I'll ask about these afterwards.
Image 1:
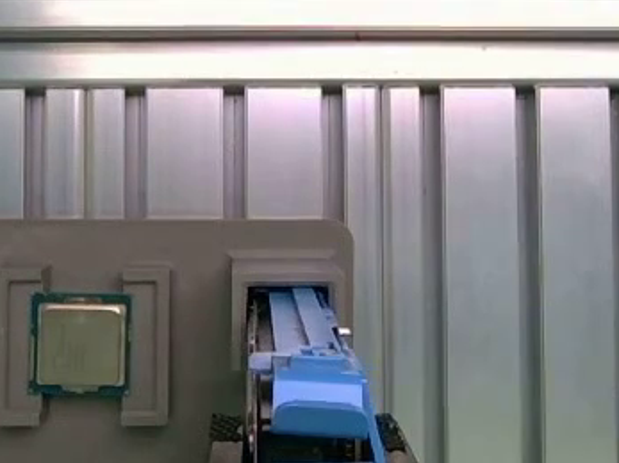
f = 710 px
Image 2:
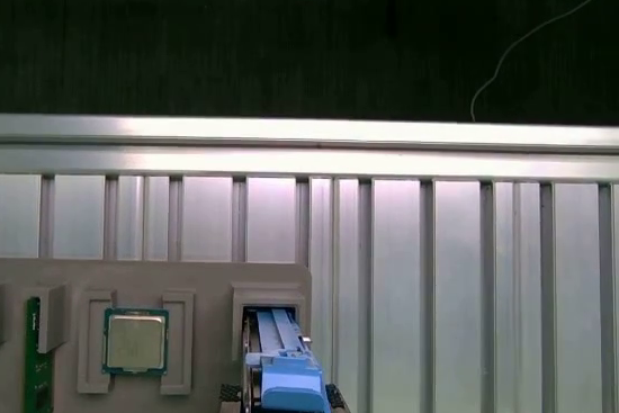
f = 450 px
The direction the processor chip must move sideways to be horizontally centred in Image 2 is right.
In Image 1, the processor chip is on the left.
